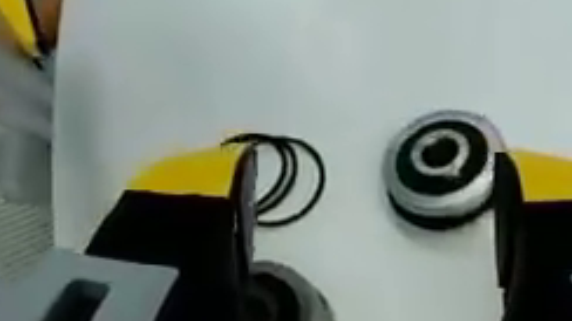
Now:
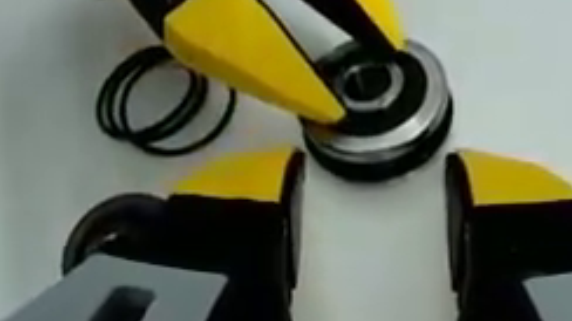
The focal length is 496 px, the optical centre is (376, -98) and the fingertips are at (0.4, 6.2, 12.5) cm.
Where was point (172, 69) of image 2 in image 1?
[264, 146]
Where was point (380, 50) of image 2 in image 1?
[448, 124]
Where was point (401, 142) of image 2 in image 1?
[468, 199]
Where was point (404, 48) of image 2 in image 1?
[468, 120]
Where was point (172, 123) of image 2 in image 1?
[272, 194]
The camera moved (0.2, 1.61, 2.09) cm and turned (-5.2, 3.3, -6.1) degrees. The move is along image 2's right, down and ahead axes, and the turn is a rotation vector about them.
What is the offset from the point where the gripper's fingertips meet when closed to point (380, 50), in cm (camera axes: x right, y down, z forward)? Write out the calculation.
Match in image 1: (448, 124)
Lens distortion: too large to triangulate
Estimated depth ≈ 13.1 cm
Right of the camera = (x - centre x) × depth / focal length = (380 - 376) × 13.1 / 496 = 0.1 cm
Down from the camera = (y - centre y) × depth / focal length = (50 - (-98)) × 13.1 / 496 = 3.9 cm
Offset = (right, down, depth) - fingertips = (0.1, 3.9, 13.1) - (0.4, 6.2, 12.5) = (-0.3, -2.3, 0.6) cm
Between the fingers? no
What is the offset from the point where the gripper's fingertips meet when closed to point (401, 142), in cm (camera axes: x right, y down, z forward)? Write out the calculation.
Match in image 1: (468, 199)
Lens distortion: too large to triangulate
Estimated depth ≈ 11.2 cm
Right of the camera ≈ 0.6 cm
Down from the camera ≈ 5.9 cm
Offset = (right, down, depth) - fingertips = (0.6, 5.9, 11.2) - (0.4, 6.2, 12.5) = (0.2, -0.3, -1.3) cm
Between the fingers? yes
